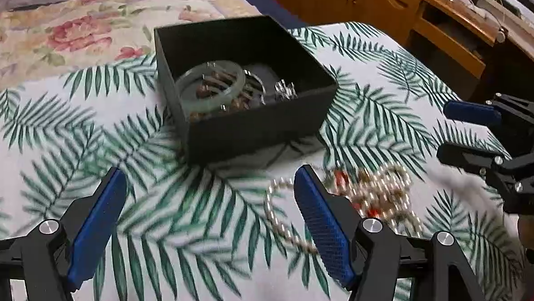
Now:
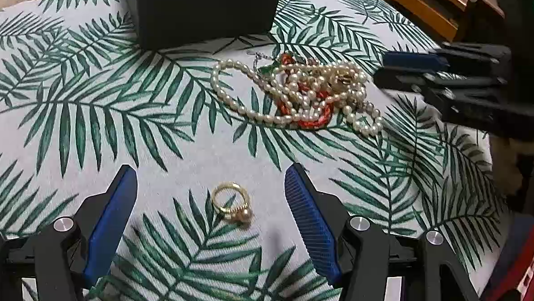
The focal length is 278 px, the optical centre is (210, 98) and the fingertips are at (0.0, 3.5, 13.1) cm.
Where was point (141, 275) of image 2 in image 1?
out of view
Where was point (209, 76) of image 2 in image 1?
[263, 200]
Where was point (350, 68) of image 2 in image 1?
[397, 175]
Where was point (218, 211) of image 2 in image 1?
out of view
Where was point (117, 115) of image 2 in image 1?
[173, 252]
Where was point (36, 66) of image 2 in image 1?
[73, 179]
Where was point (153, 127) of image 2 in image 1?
[211, 265]
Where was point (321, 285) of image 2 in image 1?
out of view
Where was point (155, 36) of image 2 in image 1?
[204, 155]
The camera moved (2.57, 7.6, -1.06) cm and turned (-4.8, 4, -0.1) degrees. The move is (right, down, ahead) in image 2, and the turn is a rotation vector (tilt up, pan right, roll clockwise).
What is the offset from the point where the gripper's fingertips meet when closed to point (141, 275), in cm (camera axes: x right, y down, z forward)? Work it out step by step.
Same point in image 1: out of view, so can't triangulate
Depth by eye: about 11.4 cm
Right of the camera: about -3.4 cm
Down from the camera: about 8.7 cm
From the fingertips = (right, down, depth) - fingertips = (-3.4, 8.7, 11.4) - (0.0, 3.5, 13.1) = (-3.4, 5.2, -1.7) cm
Between the fingers? no
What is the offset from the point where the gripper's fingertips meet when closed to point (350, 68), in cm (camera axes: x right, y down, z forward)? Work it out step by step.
Same point in image 1: (397, 175)
Lens distortion: too large to triangulate
Depth by eye: about 22.4 cm
Right of the camera: about 12.4 cm
Down from the camera: about -2.7 cm
From the fingertips = (right, down, depth) - fingertips = (12.4, -2.7, 22.4) - (0.0, 3.5, 13.1) = (12.4, -6.2, 9.3) cm
Between the fingers? no
